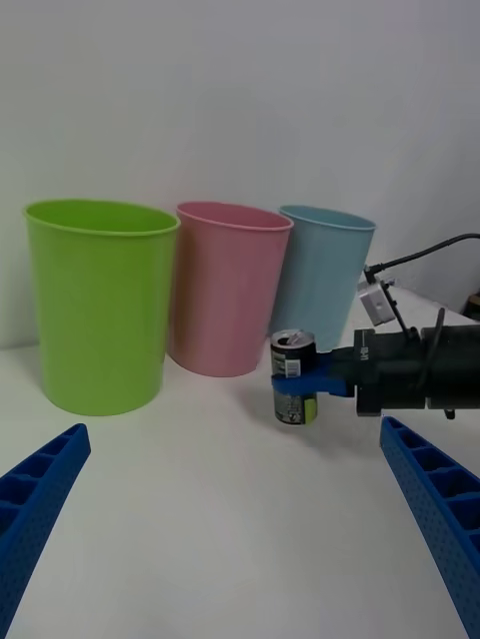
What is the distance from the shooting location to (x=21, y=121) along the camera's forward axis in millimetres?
421

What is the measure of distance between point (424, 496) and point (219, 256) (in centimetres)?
38.5

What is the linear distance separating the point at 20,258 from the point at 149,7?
0.327 meters

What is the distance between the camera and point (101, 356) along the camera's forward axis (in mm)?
396

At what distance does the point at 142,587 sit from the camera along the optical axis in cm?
27.5

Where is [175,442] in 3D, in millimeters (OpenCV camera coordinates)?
(-66, 127, 409)

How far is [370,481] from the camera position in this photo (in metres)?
0.401

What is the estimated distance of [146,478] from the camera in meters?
0.359

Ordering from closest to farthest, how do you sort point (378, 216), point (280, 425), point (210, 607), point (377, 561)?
1. point (210, 607)
2. point (377, 561)
3. point (280, 425)
4. point (378, 216)

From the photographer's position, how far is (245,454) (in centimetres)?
41.0

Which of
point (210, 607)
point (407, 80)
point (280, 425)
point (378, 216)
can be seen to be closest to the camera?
point (210, 607)

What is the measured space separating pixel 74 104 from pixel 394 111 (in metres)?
0.600

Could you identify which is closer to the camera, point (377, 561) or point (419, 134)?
point (377, 561)

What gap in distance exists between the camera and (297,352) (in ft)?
1.273

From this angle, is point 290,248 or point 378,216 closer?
point 290,248

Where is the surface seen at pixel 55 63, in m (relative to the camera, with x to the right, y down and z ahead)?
(-0.195, -0.276, 0.414)

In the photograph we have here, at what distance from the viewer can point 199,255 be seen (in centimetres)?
47.3

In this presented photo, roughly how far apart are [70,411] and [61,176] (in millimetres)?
276

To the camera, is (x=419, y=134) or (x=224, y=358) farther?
(x=419, y=134)

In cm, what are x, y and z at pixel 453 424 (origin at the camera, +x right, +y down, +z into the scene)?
(27.9, 13.4, 50.7)

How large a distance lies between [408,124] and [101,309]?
744 millimetres

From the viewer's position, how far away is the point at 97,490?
1.112 feet

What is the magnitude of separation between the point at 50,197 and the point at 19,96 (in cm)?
10.6
